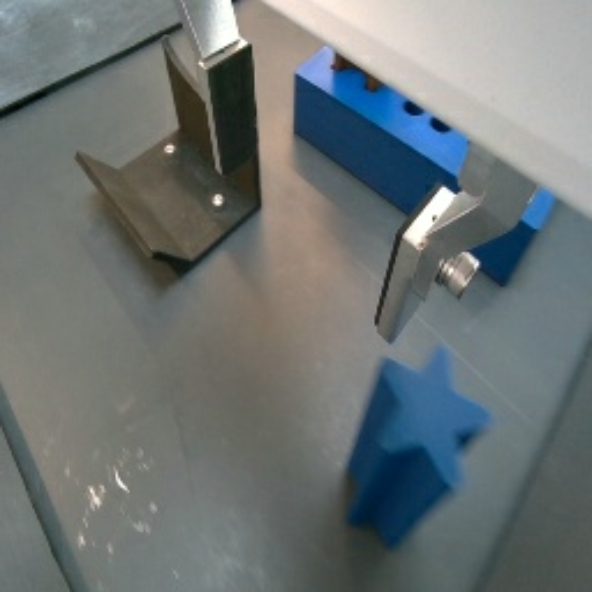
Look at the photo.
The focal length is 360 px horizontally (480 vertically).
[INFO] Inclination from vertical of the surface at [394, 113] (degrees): 90
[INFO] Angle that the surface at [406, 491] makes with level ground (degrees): 89
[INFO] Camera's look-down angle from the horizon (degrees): 54
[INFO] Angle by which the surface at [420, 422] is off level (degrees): 0
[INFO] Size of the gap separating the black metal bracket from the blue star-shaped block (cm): 8.3
